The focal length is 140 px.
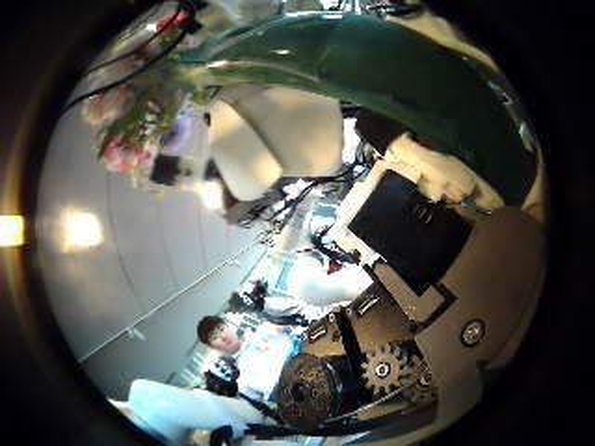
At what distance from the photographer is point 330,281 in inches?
13.48
